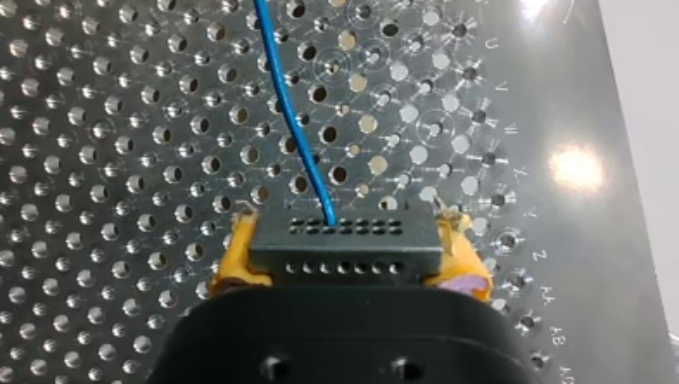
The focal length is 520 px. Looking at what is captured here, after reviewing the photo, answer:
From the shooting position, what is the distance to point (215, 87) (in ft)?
0.834

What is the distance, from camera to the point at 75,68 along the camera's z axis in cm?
26.1

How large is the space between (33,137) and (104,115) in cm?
4.0

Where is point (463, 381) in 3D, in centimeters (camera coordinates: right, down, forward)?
(1.7, 2.5, 6.9)

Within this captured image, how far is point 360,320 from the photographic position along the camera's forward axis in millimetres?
79

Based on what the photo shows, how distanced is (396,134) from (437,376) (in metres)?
0.185

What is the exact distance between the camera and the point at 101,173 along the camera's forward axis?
26.3 cm

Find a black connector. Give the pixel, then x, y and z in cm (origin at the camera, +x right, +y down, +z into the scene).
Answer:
[344, 237], at (0.1, 1.0, 11.4)

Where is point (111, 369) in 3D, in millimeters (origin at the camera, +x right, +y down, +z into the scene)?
(-119, 92, 270)

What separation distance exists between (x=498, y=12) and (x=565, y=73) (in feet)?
0.135

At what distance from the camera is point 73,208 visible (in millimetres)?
267

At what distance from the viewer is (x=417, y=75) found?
0.244 m

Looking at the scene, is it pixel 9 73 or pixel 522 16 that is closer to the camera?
pixel 522 16

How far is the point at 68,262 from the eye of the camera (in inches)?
10.61

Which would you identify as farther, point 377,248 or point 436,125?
point 436,125

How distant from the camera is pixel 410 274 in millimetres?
112

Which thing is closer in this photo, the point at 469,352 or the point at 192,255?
the point at 469,352

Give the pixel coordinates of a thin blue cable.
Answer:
[292,127]

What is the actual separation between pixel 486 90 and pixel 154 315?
0.650ft
